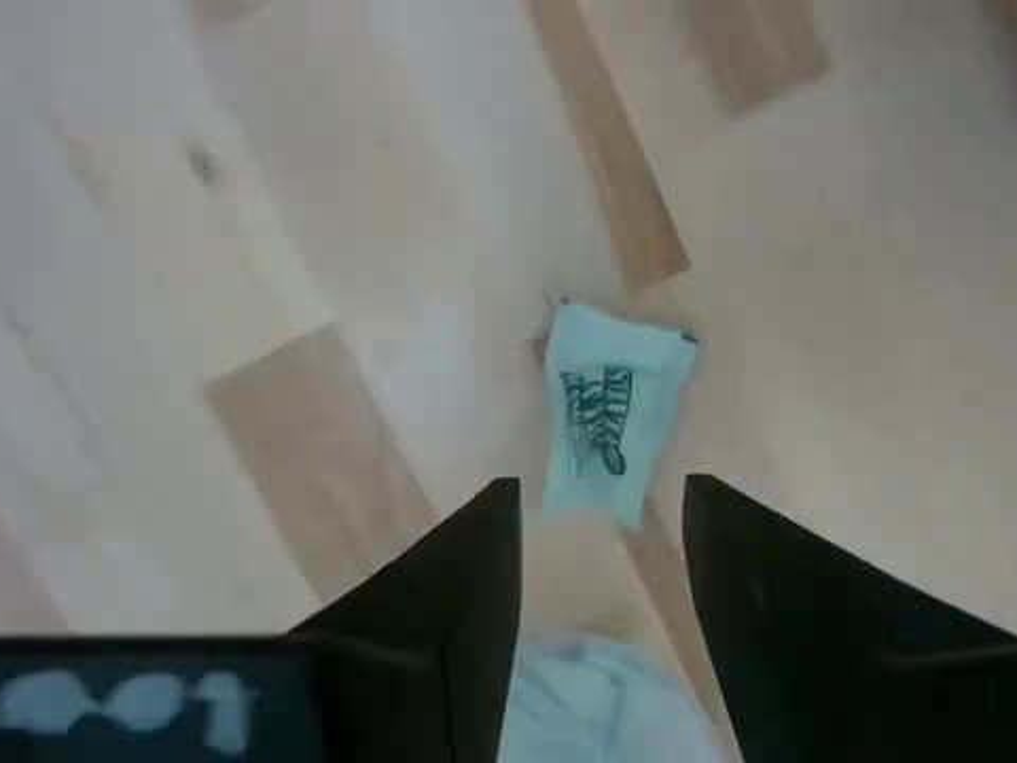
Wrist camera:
Input: the green packet, width
Output: Approx. 3 cm.
Input: Measure longest side of the green packet.
Output: Approx. 5 cm.
Input: Looking at this photo, what's the depth of the green packet?
Output: Approx. 16 cm.
